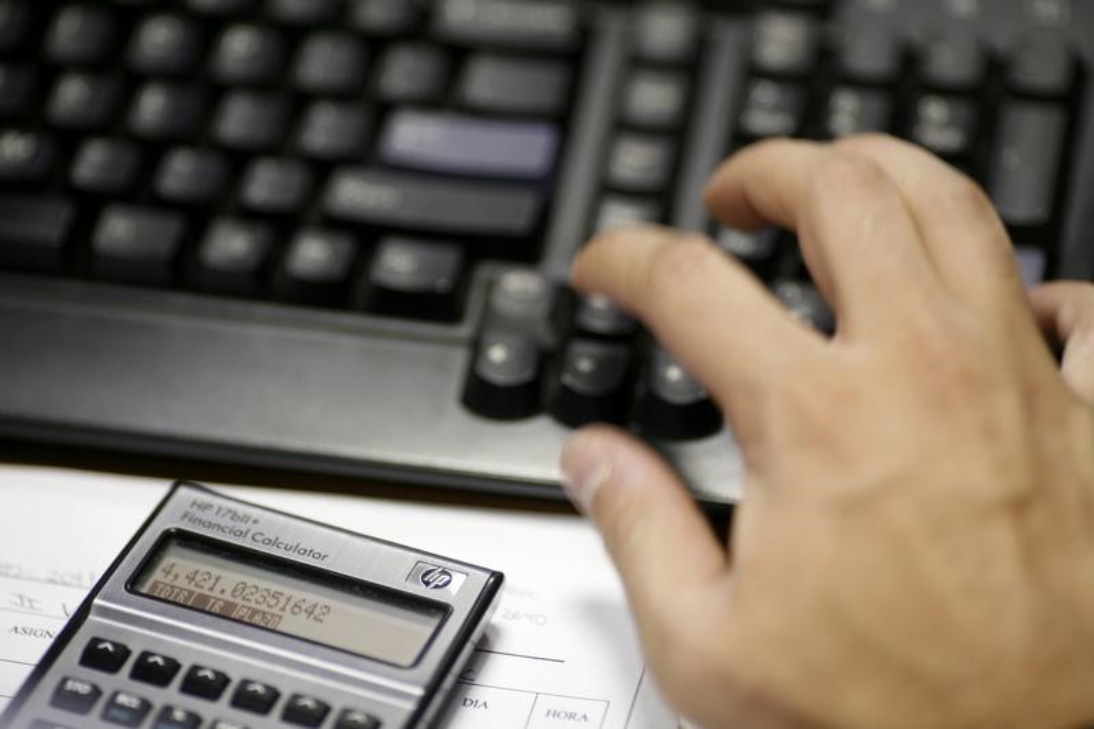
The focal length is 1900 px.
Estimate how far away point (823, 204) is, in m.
0.36
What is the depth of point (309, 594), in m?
0.37
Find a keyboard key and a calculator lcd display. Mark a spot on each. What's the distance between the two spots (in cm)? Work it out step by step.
Keyboard key: at (432, 203), depth ≈ 41.0 cm
Calculator lcd display: at (290, 601), depth ≈ 36.7 cm
Gap in the image plane ≈ 8.4 cm
Depth gap = 41.0 − 36.7 = 4.3 cm
Straight-line distance = √(gap in the image plane² + depth gap²) = √(8.4² + 4.3²) = 9.4 cm
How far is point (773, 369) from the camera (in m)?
0.34
